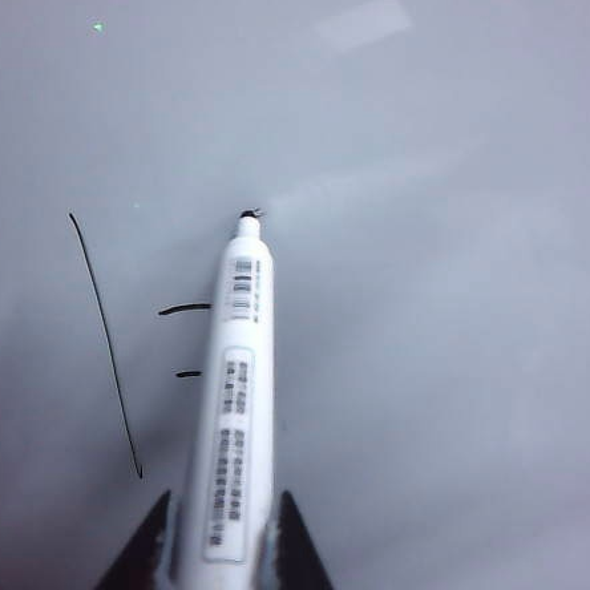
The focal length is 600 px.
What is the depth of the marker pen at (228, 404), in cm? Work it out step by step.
Physical size ≈ 1.4 cm
Edge pixels: (202, 400), (274, 412)
Apparent size = √((274 − 202)² + (412 − 400)²) = 73 px
Depth = focal length × physical size / apparent size = 600 × 1.4 / 73 = 11.5 cm
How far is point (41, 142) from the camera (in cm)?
20.4
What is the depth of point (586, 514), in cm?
17.7
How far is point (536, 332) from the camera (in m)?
0.16
